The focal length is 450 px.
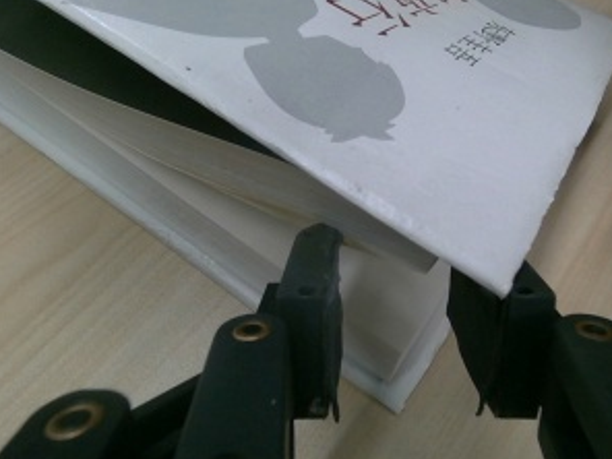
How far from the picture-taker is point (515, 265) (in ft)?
0.228

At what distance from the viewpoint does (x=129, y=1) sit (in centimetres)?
9.9

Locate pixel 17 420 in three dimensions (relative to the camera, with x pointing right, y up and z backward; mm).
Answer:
(-81, -54, -134)

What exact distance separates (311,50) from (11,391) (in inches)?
5.04

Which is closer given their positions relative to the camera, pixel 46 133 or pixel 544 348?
pixel 544 348

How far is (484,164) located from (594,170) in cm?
11.5

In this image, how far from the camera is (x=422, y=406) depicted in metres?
0.130

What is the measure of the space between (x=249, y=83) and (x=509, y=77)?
0.195 ft

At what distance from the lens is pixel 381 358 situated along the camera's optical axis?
0.431 ft

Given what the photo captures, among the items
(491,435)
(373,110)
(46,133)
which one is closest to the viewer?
(373,110)

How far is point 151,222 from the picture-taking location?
0.157 m

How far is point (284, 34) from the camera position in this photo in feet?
0.322

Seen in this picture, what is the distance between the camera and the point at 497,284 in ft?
0.222

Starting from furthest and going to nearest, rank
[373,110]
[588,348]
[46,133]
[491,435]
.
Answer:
[46,133], [491,435], [373,110], [588,348]

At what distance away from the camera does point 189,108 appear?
109 mm

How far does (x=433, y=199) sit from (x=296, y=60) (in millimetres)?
42

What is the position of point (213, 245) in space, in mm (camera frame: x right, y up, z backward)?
(-28, -5, -144)

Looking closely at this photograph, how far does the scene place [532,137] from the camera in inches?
3.41

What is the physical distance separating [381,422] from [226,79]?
0.101 m

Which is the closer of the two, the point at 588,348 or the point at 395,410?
the point at 588,348

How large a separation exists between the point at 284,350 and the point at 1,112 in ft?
0.561

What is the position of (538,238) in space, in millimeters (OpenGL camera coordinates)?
(83, -3, -152)

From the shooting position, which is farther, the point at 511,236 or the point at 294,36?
the point at 294,36
